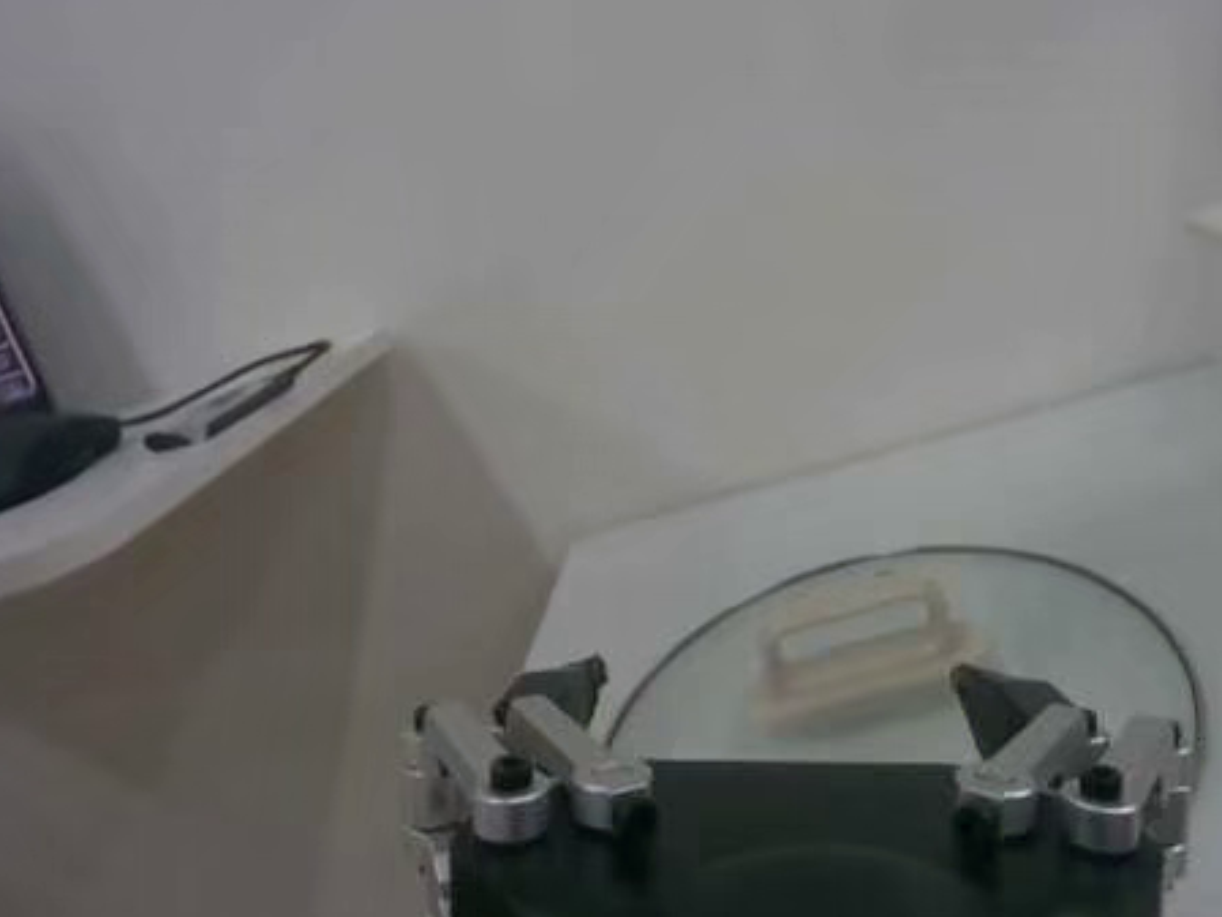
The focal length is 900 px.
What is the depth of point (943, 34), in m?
0.570
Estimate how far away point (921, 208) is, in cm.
61.4
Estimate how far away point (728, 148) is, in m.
0.600
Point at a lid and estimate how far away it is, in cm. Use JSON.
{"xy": [806, 678], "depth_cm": 40.7}
